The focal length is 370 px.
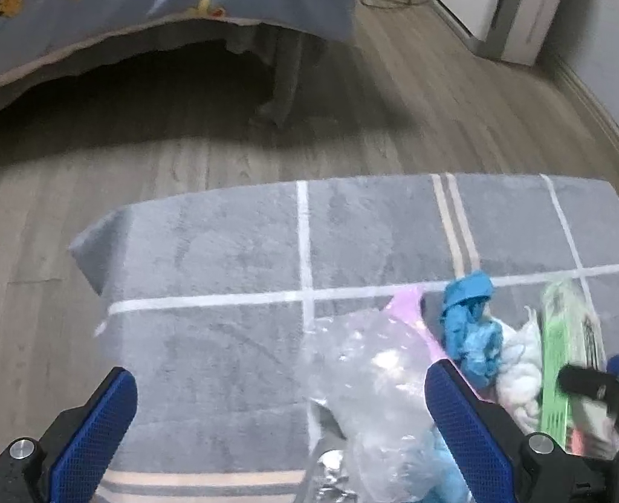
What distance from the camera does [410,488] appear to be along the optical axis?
0.14 meters

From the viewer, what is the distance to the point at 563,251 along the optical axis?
279 mm

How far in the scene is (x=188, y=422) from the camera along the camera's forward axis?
20.1 cm

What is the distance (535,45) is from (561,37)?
101 mm

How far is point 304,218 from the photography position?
27.9 centimetres

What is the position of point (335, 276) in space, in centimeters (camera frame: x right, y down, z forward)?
(1.8, 1.7, 25.8)

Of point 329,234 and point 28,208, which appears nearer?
point 329,234

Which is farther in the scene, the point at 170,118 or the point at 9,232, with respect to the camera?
the point at 170,118

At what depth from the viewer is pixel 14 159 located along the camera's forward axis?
613 mm

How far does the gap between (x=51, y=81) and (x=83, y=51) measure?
382mm

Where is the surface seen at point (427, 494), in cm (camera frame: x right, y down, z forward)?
(6.3, 12.2, 15.4)

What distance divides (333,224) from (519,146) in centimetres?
63.7

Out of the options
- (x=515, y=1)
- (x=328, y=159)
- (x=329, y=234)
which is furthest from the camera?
(x=515, y=1)

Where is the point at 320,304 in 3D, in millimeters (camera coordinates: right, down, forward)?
(8, 35, 247)

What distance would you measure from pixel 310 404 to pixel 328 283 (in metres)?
0.08

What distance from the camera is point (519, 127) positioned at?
0.72 meters

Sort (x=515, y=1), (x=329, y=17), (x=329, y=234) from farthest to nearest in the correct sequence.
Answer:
(x=515, y=1)
(x=329, y=17)
(x=329, y=234)

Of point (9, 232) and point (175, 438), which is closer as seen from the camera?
point (175, 438)

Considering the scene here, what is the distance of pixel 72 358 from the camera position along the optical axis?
426 mm

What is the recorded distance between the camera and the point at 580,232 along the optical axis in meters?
0.29

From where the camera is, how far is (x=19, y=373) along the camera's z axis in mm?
404

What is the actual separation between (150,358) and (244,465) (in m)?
0.09

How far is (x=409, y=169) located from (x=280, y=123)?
245 millimetres
